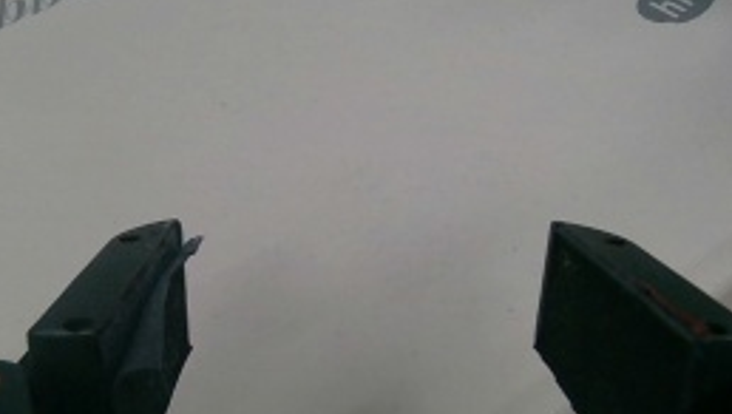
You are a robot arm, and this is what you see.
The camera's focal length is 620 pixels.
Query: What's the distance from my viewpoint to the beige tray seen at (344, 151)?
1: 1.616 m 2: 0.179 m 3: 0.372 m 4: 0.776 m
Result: 2
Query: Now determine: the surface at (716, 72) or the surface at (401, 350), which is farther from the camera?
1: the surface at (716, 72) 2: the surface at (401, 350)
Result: 1
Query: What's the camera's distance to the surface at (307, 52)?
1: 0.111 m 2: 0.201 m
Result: 2
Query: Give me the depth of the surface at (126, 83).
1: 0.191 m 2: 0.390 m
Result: 1
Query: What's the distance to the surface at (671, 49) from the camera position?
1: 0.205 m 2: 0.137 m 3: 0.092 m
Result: 1
